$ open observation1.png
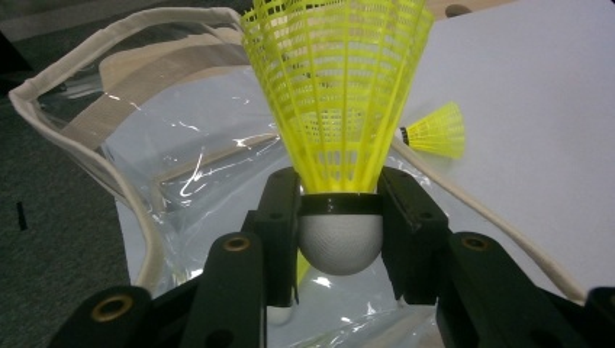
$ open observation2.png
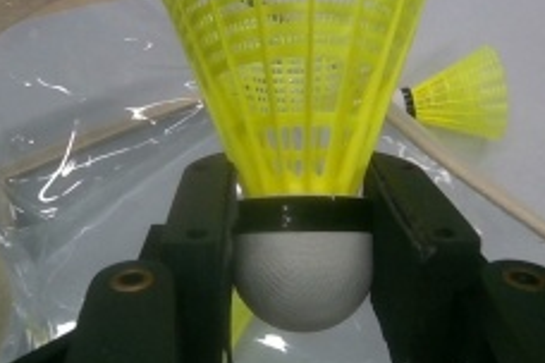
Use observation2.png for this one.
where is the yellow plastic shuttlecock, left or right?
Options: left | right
right
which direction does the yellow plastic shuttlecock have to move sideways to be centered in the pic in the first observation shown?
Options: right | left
left
